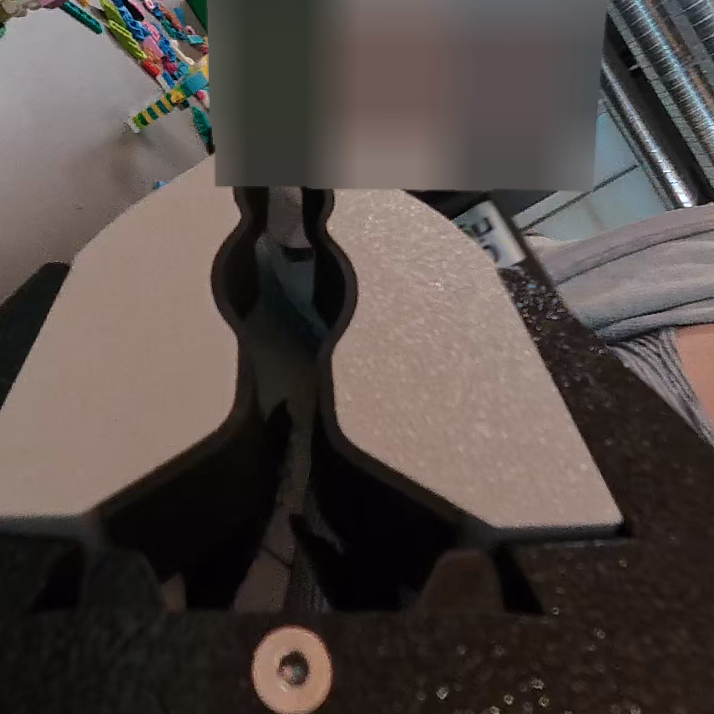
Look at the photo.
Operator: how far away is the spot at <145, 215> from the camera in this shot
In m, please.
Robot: Approximately 0.100 m
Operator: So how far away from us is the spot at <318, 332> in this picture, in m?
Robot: Approximately 0.457 m
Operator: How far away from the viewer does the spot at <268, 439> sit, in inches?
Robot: Approximately 12.3 in
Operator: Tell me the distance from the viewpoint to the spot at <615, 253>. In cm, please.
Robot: Approximately 42.2 cm
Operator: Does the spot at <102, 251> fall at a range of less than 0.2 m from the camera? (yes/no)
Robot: Yes
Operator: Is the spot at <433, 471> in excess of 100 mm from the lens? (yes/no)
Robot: No
